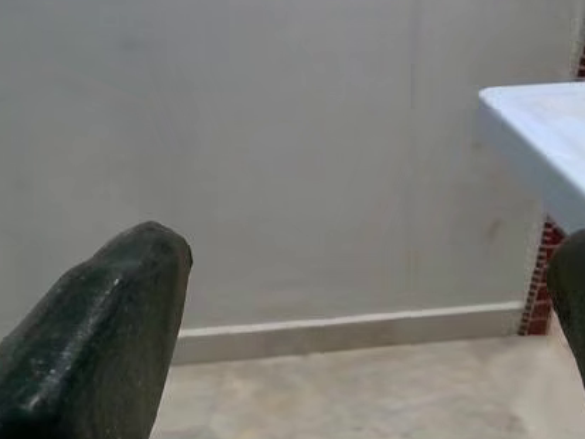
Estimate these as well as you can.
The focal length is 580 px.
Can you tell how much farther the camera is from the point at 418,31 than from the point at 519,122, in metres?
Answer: 0.439m farther.
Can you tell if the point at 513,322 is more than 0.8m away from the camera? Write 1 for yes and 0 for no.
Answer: 1
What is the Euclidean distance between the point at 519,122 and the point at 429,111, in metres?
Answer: 0.523m or so.
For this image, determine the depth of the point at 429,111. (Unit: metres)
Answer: The depth is 1.032m.
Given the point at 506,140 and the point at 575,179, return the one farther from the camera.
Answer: The point at 506,140 is further.
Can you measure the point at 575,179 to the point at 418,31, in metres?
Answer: Estimated: 0.605m.
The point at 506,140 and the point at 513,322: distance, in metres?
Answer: That's roughly 0.862m.
